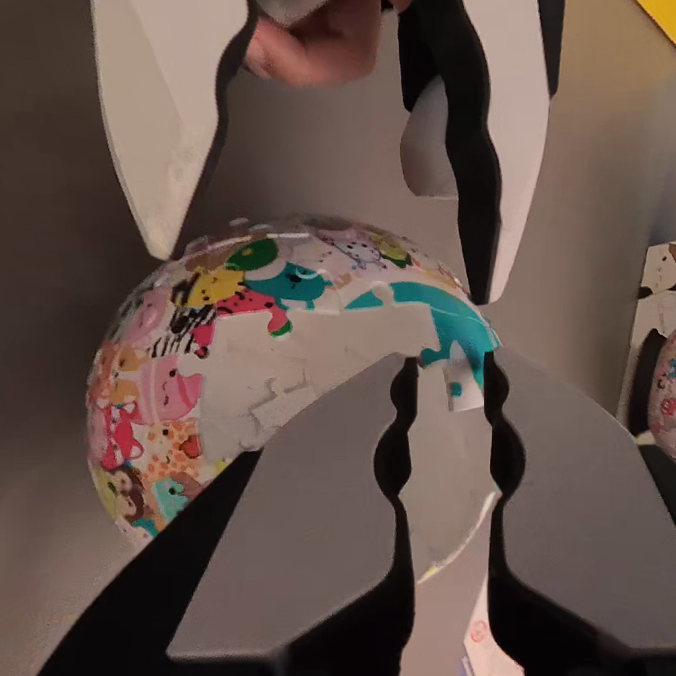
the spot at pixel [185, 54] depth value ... 4 inches
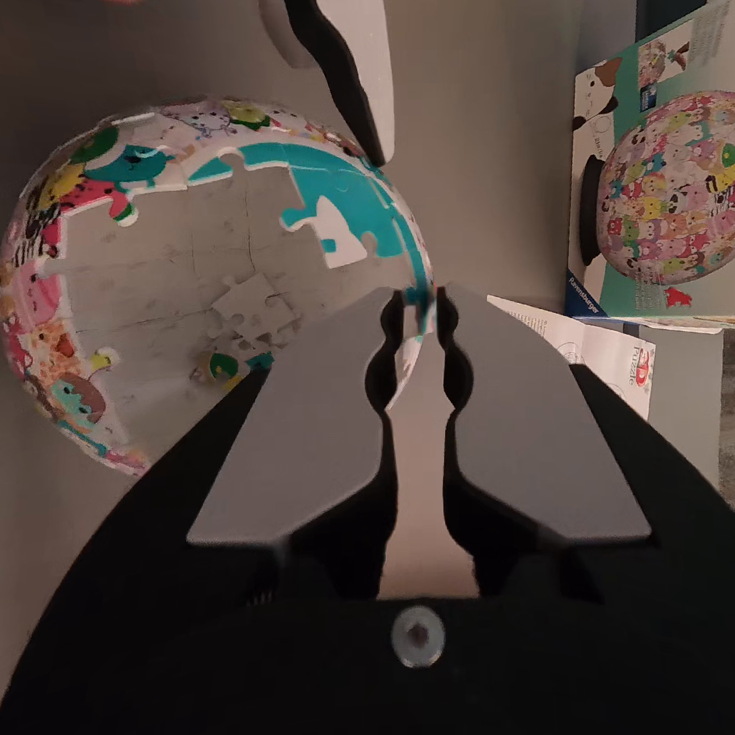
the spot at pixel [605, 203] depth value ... 12 inches
